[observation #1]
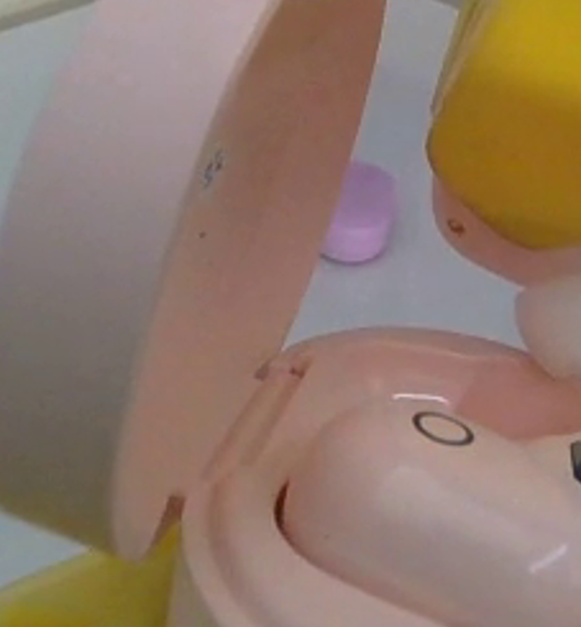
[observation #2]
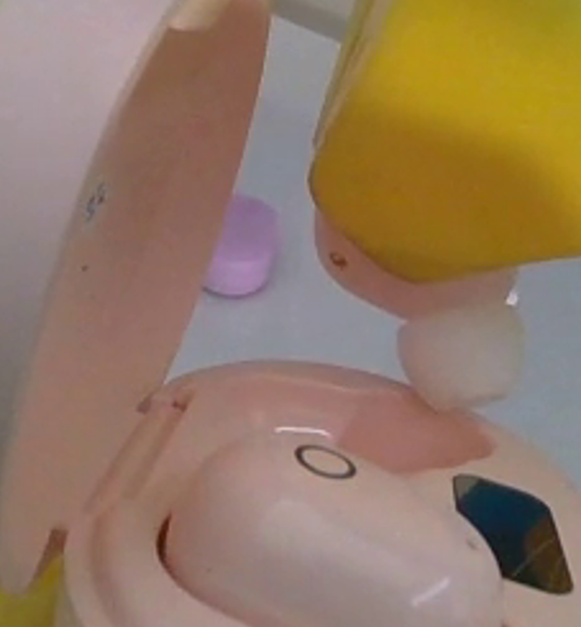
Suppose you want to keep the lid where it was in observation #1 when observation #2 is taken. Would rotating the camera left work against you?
no
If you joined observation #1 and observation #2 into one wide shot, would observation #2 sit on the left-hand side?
no
